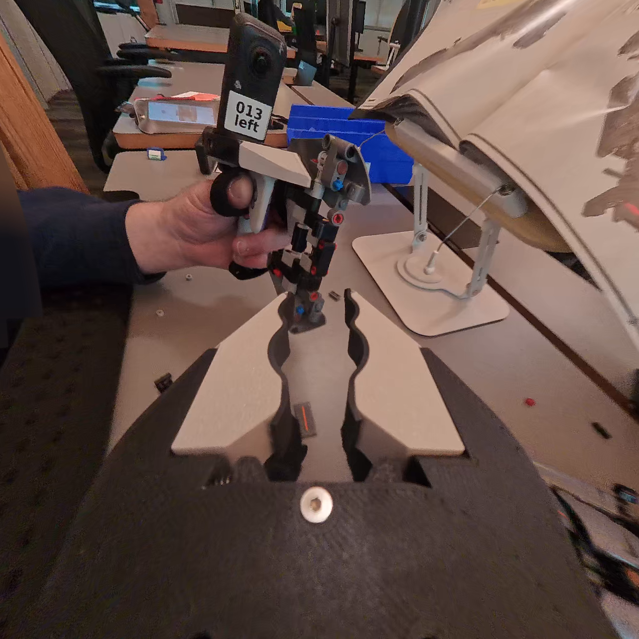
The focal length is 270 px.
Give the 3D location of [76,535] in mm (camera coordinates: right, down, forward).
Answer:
(-44, 39, 49)

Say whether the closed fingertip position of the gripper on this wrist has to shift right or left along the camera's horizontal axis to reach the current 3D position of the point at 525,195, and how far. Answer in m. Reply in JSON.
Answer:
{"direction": "right", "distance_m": 0.170}

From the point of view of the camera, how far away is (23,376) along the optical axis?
0.807 ft

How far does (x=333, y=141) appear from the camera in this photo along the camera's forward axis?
140mm

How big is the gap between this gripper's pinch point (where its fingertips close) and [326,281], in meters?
0.249

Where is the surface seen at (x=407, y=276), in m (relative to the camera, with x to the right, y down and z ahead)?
(0.134, -0.066, 0.407)

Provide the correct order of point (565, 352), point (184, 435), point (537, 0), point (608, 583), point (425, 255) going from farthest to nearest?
point (425, 255) > point (565, 352) > point (537, 0) > point (608, 583) > point (184, 435)

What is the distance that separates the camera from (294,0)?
4300 millimetres

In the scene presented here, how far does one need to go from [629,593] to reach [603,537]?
0.023 metres

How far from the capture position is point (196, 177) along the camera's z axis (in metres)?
0.583

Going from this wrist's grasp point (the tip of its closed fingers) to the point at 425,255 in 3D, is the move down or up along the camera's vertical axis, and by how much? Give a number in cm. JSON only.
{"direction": "up", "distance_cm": 9.4}

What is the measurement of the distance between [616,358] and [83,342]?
0.626m

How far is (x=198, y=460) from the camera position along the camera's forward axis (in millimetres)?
60

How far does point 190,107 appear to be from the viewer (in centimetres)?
67.8

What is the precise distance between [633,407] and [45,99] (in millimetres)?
5244

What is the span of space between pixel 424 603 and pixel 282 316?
0.295ft

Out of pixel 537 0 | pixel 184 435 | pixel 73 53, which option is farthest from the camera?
pixel 73 53

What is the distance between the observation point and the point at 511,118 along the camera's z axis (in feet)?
0.735

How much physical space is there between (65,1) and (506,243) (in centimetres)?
189.8

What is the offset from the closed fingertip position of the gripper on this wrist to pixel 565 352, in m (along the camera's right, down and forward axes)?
(0.313, 0.057, 0.189)

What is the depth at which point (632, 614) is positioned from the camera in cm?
14.0

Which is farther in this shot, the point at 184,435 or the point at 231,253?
the point at 231,253

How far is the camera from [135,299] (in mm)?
344

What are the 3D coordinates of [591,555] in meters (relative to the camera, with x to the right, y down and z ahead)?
(0.157, 0.136, 0.154)

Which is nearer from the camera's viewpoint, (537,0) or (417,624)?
(417,624)

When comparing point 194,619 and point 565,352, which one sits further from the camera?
point 565,352

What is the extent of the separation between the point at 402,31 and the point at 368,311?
3.520 m
